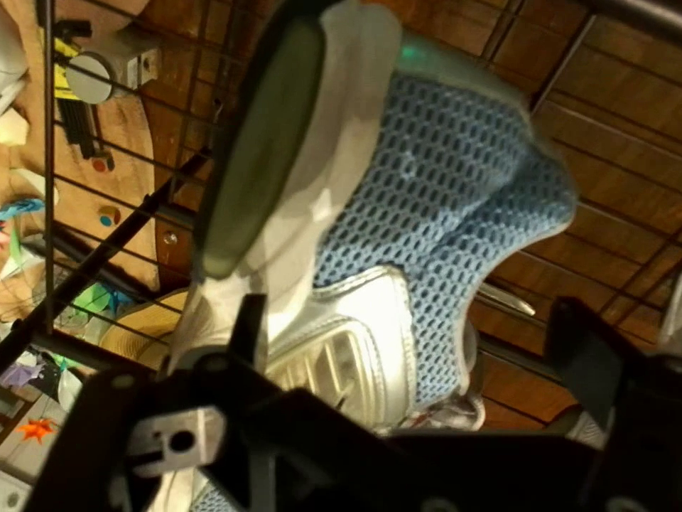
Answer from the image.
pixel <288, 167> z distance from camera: 15 cm
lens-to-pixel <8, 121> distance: 57 cm
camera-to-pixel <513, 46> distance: 47 cm
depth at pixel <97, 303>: 71 cm
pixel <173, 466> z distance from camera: 11 cm
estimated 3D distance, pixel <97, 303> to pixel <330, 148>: 67 cm
